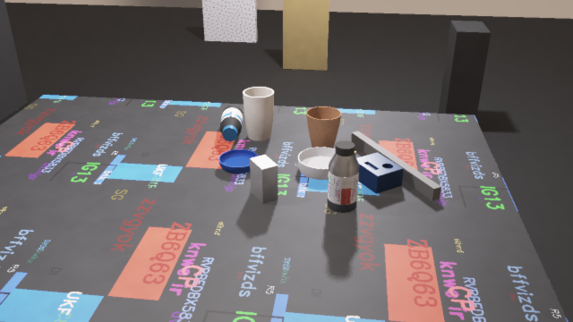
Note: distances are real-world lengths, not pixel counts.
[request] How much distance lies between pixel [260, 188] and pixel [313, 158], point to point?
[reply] 0.177 m.
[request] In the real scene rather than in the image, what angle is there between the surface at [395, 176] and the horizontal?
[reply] 89°.
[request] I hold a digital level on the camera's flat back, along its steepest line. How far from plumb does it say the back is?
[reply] 27°.
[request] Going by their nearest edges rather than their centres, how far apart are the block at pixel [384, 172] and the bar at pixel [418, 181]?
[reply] 0.015 m.
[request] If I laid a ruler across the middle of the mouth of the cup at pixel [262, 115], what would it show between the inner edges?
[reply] 0.057 m.
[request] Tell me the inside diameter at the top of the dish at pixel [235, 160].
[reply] 0.070 m.
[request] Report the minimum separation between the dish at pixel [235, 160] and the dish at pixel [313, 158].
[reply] 0.073 m.
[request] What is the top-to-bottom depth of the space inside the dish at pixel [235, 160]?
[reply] 0.013 m.
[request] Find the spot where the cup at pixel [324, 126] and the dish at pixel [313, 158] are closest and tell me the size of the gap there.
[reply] 0.012 m.
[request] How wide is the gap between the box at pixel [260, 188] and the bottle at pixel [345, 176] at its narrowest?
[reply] 0.082 m.
